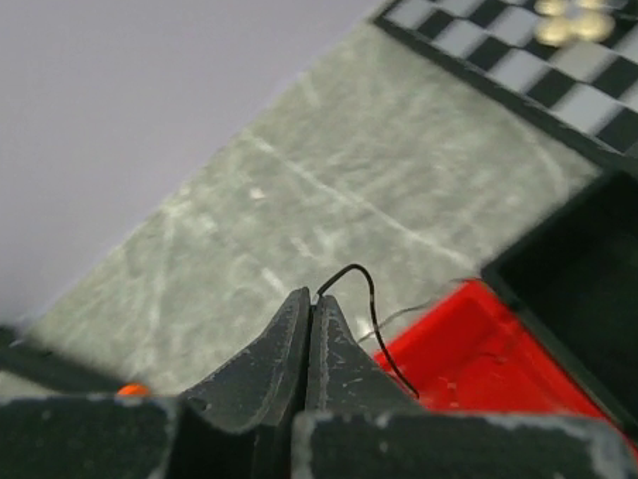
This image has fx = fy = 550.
Of the pair point <227, 130> and point <81, 376>, the one farther out is point <227, 130>.
Relative to the camera, point <292, 77> sits at a depth of 613 mm.
Looking at point <96, 409> and point <206, 314>, the one further back is point <206, 314>.
The distance between the camera and point <357, 283> comes out to 473 mm.
Point <292, 77> lies at a distance from point <227, 130> of about 93 mm.
